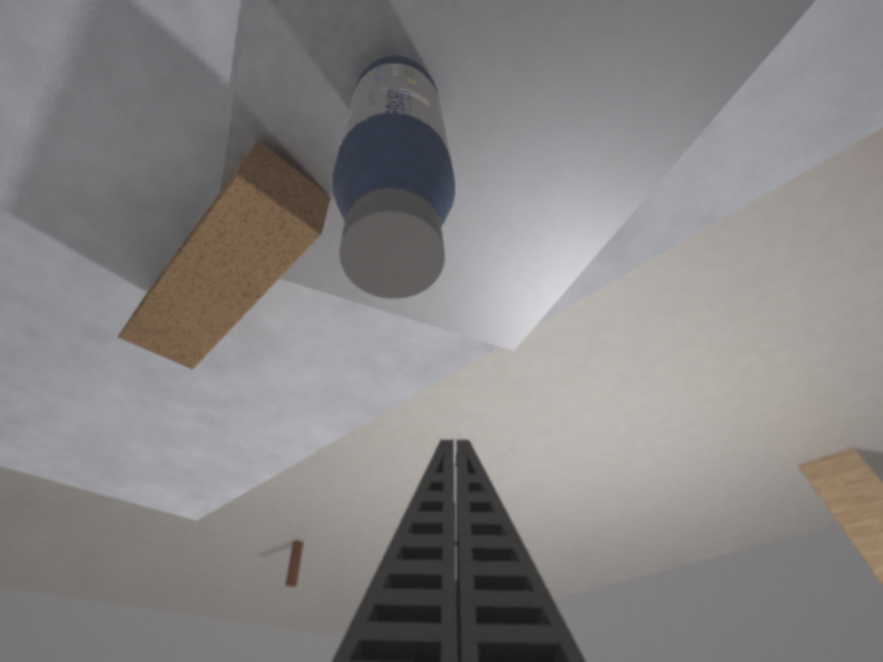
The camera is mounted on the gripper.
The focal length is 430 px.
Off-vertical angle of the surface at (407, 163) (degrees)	18
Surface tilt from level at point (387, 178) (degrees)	72
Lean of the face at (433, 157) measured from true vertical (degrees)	18
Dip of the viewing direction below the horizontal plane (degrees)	45
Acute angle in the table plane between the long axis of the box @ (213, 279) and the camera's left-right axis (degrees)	44
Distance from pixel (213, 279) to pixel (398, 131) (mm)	156
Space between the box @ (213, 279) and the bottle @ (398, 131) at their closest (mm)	43
